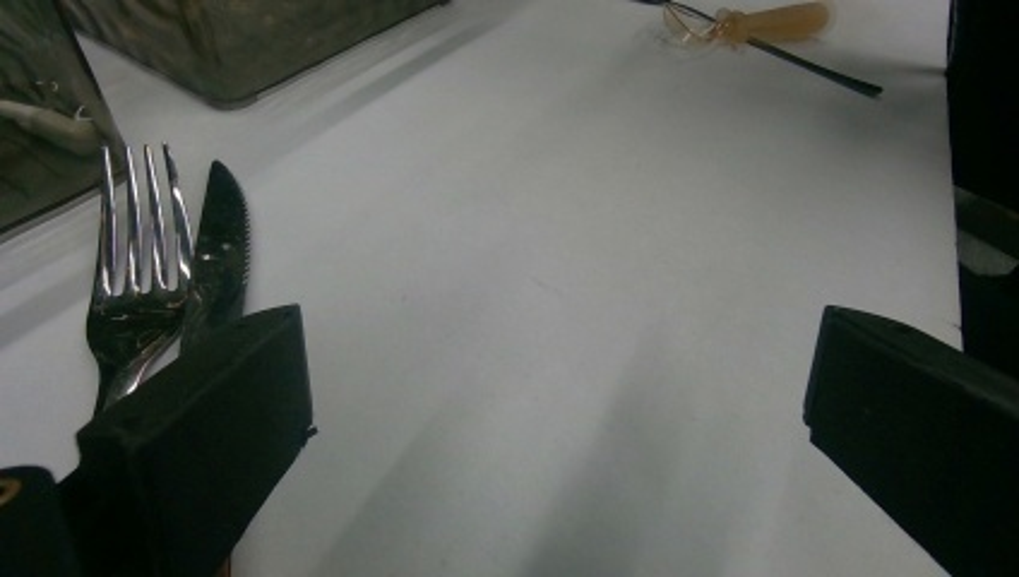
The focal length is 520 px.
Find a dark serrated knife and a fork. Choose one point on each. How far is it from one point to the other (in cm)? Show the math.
Dark serrated knife: at (222, 260), depth ~ 14.9 cm
Fork: at (135, 316), depth ~ 13.5 cm
Offset across the image ~ 2.2 cm
Depth offset = 14.9 - 13.5 = 1.4 cm
Total distance = sqrt(offset across the image**2 + depth offset**2) = sqrt(2.2**2 + 1.4**2) = 2.6 cm
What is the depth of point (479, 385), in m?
0.142
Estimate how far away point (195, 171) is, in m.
0.173
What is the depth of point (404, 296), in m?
0.156
